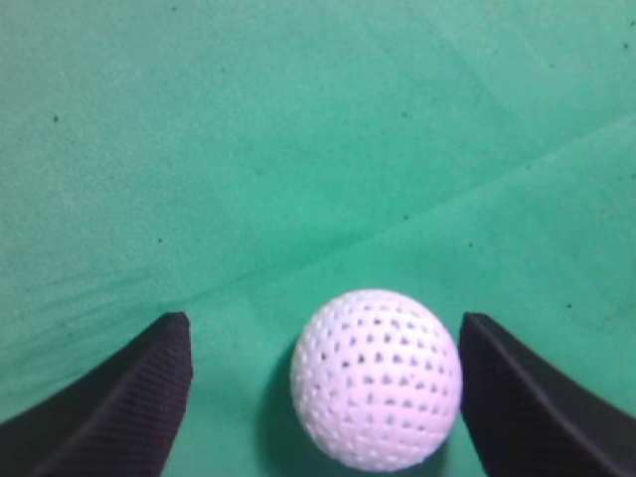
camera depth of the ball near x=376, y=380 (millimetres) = 99
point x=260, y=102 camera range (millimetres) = 139
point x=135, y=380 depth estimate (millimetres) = 89
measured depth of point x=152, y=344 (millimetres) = 99
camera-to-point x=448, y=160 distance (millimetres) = 138
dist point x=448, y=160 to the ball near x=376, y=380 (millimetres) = 67
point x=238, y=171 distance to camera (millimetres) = 140
